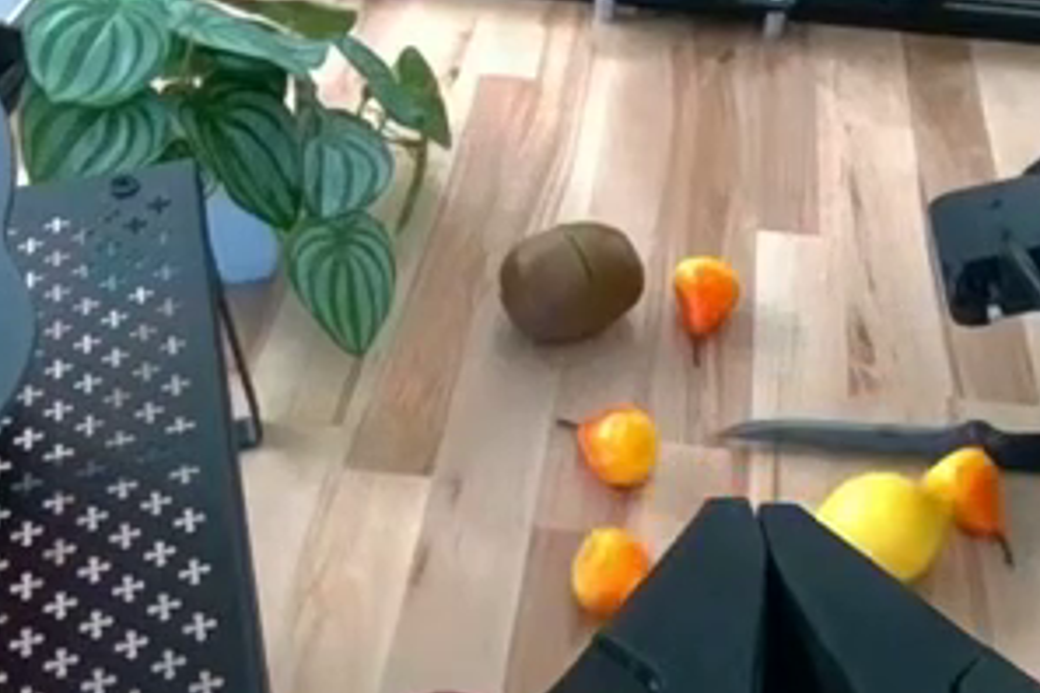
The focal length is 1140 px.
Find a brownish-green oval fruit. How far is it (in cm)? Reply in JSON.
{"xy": [572, 278], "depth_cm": 50.4}
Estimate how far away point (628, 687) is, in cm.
7.0
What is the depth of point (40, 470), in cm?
30.1
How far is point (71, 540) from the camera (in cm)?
28.8
